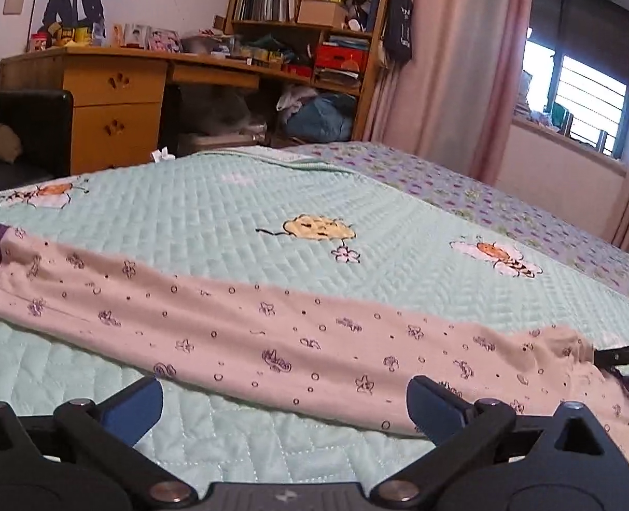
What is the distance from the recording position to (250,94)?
2.14 m

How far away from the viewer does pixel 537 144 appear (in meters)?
2.07

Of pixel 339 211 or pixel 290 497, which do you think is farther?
pixel 339 211

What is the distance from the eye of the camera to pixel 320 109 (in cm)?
213.7

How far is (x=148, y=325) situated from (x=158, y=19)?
6.795 feet

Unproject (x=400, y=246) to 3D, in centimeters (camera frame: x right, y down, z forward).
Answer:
(11.1, -1.2, 49.3)

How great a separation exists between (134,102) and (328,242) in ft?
3.63

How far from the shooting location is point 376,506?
58mm

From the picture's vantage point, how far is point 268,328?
0.25 metres

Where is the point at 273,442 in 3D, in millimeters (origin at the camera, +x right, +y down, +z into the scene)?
(-20, 95, 181)

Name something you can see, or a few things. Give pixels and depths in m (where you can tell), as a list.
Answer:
- wooden desk (115, 100): 1.103 m
- pale pink garment (260, 334): 0.243 m
- purple flowered sheet (503, 210)
- mint quilted bedspread (229, 204): 0.480 m

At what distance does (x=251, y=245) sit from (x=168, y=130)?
1.38m

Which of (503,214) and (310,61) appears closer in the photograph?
(503,214)

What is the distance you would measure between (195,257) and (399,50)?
2110mm

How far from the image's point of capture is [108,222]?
358 millimetres

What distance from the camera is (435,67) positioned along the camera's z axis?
6.718 ft

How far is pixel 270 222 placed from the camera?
0.46 metres

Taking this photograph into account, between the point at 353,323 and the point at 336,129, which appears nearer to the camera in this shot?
the point at 353,323
